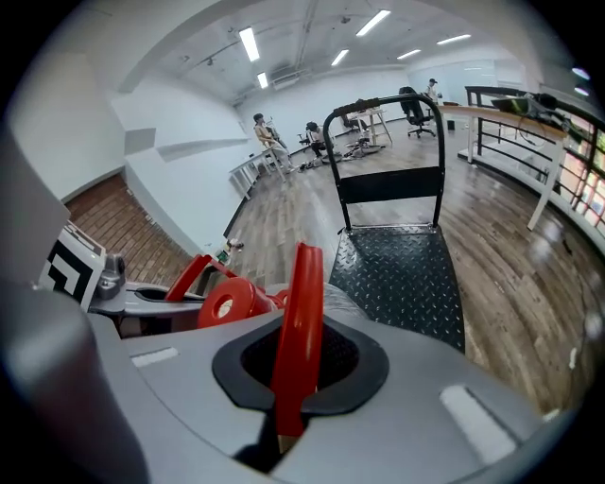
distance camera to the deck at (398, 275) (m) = 0.55
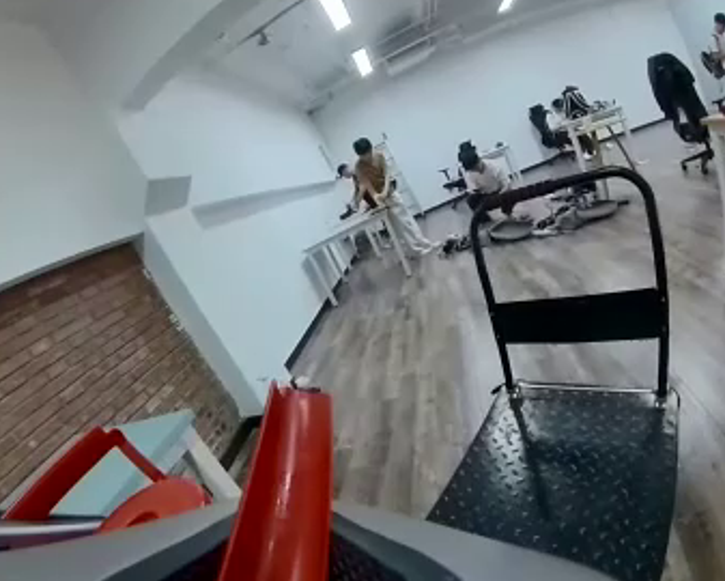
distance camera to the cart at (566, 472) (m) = 0.73
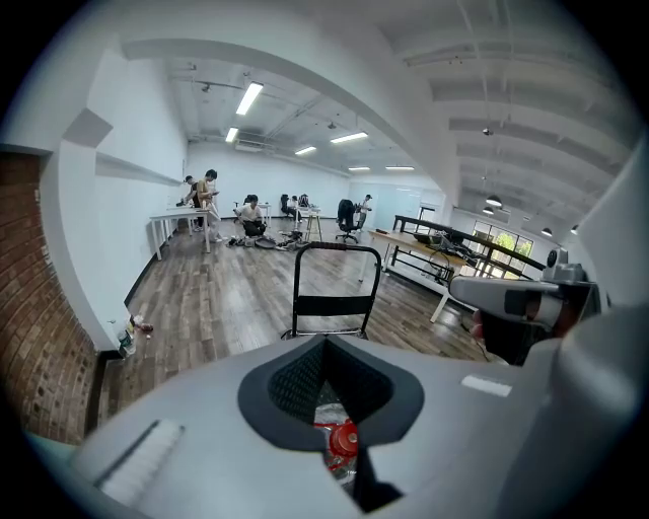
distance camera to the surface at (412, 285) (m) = 2.18
